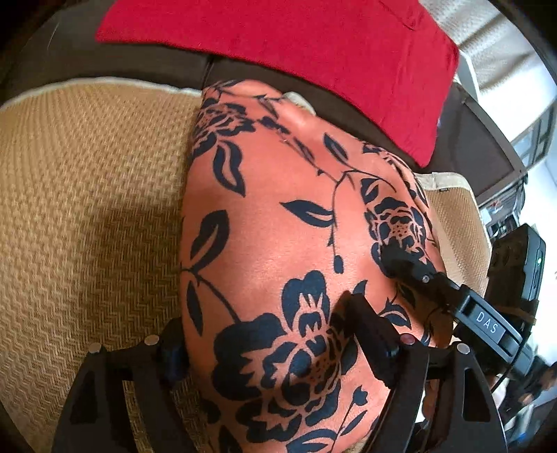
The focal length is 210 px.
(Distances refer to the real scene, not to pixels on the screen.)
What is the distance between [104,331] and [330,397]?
158 millimetres

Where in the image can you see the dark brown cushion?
(45, 59)

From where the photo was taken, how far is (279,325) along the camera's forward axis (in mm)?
77

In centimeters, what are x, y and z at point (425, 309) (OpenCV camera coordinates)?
(10.6, 5.0, 12.2)

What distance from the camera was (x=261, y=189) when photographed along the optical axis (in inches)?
3.71

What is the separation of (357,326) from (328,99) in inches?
14.61

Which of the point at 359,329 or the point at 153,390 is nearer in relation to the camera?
the point at 153,390

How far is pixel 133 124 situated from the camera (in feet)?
0.576

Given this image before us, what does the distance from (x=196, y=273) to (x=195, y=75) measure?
0.311 meters

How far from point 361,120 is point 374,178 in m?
0.297

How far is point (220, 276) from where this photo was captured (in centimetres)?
7.5

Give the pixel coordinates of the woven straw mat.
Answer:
[87, 209]

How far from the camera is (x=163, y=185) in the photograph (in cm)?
17.3

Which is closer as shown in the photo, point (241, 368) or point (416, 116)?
point (241, 368)

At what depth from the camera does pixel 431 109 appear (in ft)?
1.223

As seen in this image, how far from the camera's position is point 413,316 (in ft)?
0.408

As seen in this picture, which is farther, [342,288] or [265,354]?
[342,288]

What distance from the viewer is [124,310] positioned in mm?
125

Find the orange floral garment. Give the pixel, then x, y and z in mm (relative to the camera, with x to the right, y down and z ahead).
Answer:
(285,244), at (3, 2, 89)

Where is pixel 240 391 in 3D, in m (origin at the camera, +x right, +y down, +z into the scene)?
(-0.015, 0.059, 0.067)
